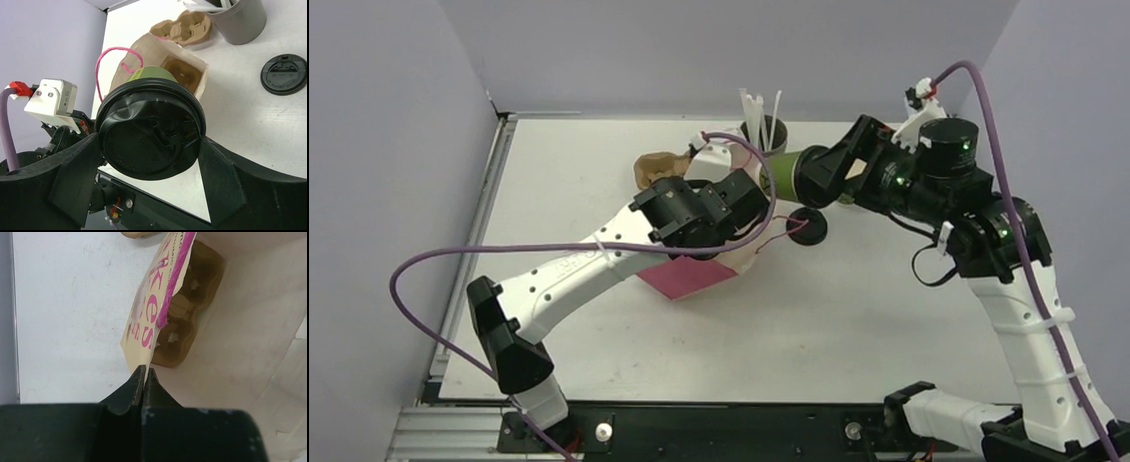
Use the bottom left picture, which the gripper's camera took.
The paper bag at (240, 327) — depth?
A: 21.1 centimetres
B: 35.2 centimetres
B
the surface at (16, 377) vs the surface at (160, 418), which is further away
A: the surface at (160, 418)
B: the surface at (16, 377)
B
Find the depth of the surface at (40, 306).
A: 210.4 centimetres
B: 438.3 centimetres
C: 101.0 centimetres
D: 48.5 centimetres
D
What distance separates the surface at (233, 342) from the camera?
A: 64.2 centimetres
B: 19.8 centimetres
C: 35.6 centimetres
C
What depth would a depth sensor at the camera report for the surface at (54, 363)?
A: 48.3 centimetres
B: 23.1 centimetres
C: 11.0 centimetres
A
